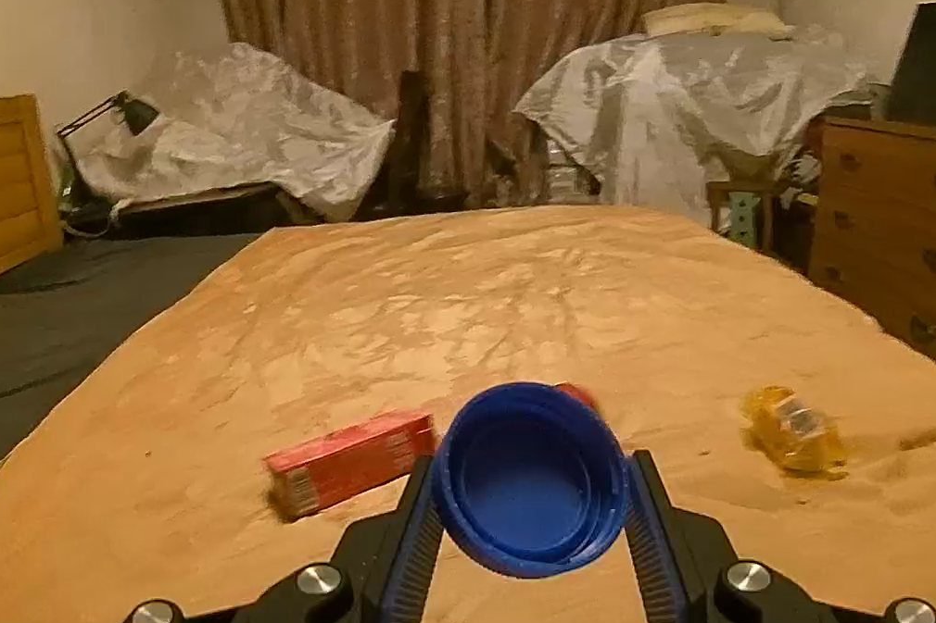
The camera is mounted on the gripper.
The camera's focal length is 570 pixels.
Is the box at pixel (x=337, y=466) narrow enough to fit between gripper fingers that open to 70 mm? Yes
To bring the blue cap at pixel (x=528, y=469) to the box at pixel (x=337, y=466), should the robot move it toward the left or the right side of the image? Left
In the photo, is the wooden dresser further right or further left than the blue cap at pixel (x=528, y=469)? Right
From what you can see, is the blue cap at pixel (x=528, y=469) too wide to fit between fingers opened to 90 mm? No
To reach where the wooden dresser sits, must the blue cap at pixel (x=528, y=469) move closer to the camera or farther from the camera? Farther
